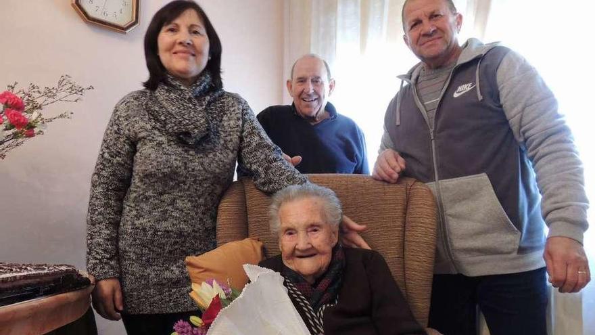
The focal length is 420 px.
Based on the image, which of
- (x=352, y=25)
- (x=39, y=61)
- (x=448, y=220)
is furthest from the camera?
(x=352, y=25)

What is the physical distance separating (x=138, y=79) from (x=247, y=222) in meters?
1.09

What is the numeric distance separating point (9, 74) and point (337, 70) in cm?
166

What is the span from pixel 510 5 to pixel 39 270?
2107 mm

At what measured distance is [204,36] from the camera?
4.56 feet

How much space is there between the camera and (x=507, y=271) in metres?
1.28

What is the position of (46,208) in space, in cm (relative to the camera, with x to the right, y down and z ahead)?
(-104, 17, 174)

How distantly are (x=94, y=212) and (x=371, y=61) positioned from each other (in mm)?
1732

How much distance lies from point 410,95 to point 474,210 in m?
0.48

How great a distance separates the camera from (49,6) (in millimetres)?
1758

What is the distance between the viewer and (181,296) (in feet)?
4.15

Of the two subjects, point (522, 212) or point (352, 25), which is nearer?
point (522, 212)

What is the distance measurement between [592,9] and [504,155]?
3.16 ft

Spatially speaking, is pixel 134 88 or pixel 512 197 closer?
pixel 512 197

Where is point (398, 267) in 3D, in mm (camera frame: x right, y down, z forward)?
(326, 323, 1352)

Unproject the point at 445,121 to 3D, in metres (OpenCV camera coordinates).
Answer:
(0.48, -0.15, 1.36)

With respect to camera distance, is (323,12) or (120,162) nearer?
(120,162)

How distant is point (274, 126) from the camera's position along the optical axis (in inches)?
76.5

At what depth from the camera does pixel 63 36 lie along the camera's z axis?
1804mm

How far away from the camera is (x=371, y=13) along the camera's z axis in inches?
94.3

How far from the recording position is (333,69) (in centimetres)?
256

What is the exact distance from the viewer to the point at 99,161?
48.9 inches

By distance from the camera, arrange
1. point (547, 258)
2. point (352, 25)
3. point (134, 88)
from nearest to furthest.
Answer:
point (547, 258) < point (134, 88) < point (352, 25)
